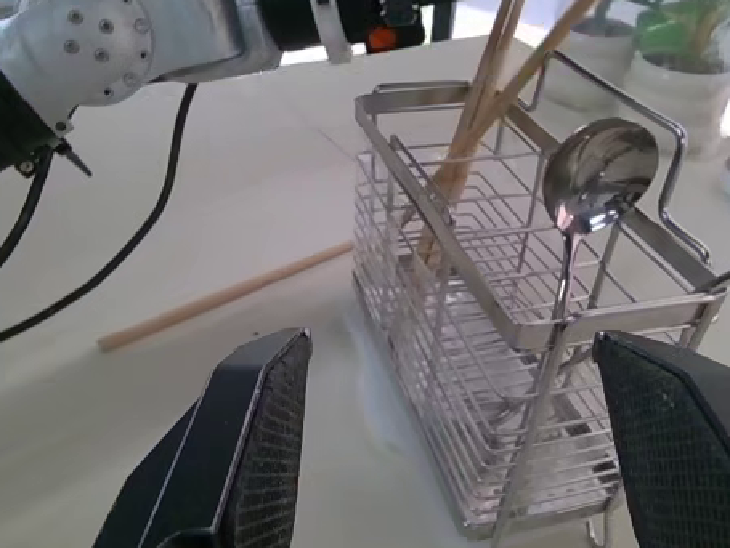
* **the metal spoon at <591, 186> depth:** 10 in.
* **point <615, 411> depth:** 4 in.
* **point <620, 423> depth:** 4 in.
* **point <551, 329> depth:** 8 in.
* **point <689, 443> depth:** 3 in.
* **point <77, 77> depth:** 11 in.
